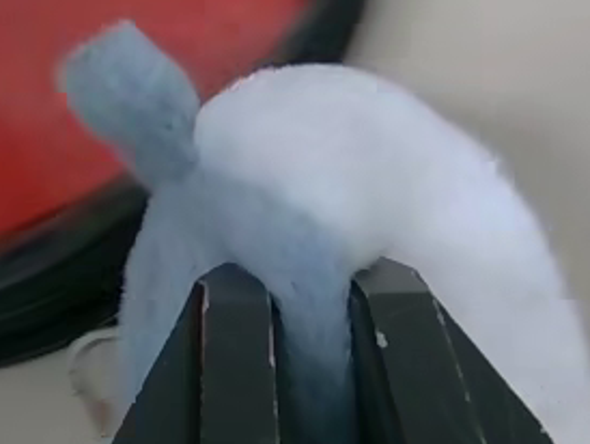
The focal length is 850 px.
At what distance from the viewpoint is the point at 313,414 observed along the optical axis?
0.08 metres

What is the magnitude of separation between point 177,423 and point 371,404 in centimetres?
1.7

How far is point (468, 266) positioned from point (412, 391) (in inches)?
1.55

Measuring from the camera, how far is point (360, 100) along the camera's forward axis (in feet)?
0.35

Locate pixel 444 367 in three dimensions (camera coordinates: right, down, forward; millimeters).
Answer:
(12, 12, 73)

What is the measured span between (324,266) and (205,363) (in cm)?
1.7

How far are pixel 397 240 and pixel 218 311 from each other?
27 mm

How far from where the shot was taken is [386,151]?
0.341 ft

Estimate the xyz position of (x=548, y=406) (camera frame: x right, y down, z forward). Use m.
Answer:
(0.031, 0.023, 0.111)

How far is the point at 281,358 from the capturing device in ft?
0.25

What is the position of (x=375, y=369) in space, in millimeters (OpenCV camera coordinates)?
(7, 12, 73)

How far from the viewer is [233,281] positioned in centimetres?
8.4

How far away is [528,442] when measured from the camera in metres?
0.07

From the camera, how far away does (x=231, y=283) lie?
83mm

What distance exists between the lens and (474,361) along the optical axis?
75mm

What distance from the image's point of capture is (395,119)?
109 millimetres
